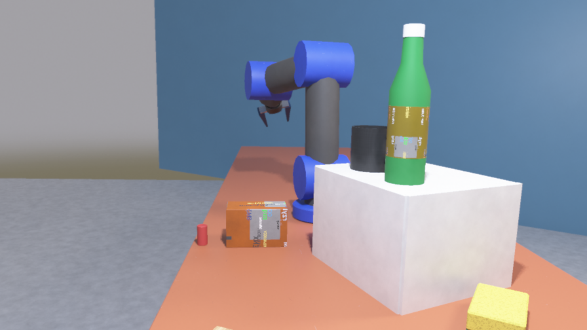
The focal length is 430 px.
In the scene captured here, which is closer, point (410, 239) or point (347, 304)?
point (410, 239)

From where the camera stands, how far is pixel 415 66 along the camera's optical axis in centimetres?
62.0

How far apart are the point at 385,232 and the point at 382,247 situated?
0.023 metres

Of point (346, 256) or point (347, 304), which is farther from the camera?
point (346, 256)

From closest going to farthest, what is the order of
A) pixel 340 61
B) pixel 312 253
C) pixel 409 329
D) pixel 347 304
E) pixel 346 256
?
pixel 409 329
pixel 347 304
pixel 346 256
pixel 312 253
pixel 340 61

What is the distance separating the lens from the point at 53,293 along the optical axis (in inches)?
92.75

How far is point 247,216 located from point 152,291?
1819mm

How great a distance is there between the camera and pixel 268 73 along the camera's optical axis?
113.0 cm

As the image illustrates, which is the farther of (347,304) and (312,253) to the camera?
(312,253)

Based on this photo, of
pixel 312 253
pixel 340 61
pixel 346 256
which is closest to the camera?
pixel 346 256

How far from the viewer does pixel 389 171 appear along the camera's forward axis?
0.649m

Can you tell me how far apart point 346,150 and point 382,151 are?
158.1cm

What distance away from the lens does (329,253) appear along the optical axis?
75.6 cm

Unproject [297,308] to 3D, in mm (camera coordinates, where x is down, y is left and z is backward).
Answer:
(202, -5, -611)

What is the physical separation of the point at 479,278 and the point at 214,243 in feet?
1.592

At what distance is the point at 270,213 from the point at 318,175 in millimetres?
129

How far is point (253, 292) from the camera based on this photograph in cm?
65.6

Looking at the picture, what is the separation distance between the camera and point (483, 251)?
25.66 inches

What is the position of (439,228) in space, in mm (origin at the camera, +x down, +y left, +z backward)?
(88, -203, -603)

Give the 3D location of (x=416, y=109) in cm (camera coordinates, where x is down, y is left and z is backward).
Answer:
(-7.9, -17.5, -61.8)

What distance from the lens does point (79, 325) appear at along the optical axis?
6.703 ft

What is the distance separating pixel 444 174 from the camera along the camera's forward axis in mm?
734

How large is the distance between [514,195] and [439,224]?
15.3cm
